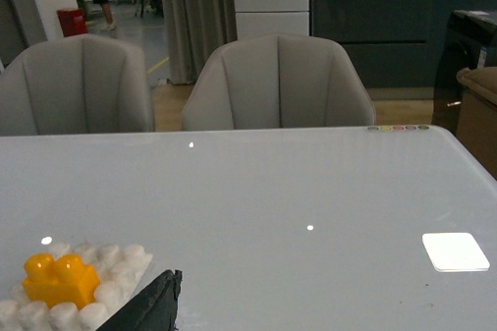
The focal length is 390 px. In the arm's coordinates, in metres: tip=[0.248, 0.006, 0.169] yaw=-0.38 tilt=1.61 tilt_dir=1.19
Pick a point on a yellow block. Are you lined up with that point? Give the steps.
Yellow block: pixel (60, 278)
Spot straight below the gripper: below the picture
Error right in the picture: about -0.246 m
Error up in the picture: about 0.224 m
Picture right, in the arm's axes = (cos(yaw), sin(yaw)) = (cos(-0.38), sin(-0.38)) = (0.929, -0.371)
Picture up, in the arm's axes = (-sin(yaw), cos(yaw)) = (0.371, 0.929)
Move = error right * picture right + error up * picture up = -0.246 * (0.929, -0.371) + 0.224 * (0.371, 0.929) = (-0.145, 0.299) m
Target = tip + move = (0.248, 0.006) + (-0.145, 0.299) = (0.103, 0.305) m
Length of the move = sqrt((-0.145)^2 + 0.299^2) = 0.332 m
Lined up (within 0.02 m)? 0.332 >= 0.02, so no
